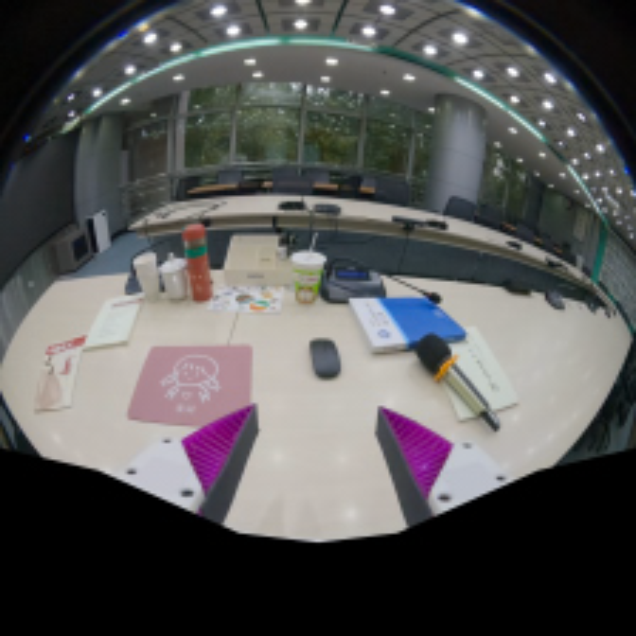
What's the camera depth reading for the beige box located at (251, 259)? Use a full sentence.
Along the camera's viewing axis, the beige box located at (251, 259) is 78 cm out.
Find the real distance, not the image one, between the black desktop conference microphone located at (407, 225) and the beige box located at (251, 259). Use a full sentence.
The Euclidean distance from the black desktop conference microphone located at (407, 225) to the beige box located at (251, 259) measures 141 cm.
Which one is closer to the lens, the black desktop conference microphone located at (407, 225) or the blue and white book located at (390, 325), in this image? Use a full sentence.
In the comparison between the black desktop conference microphone located at (407, 225) and the blue and white book located at (390, 325), the closer to the camera is the blue and white book.
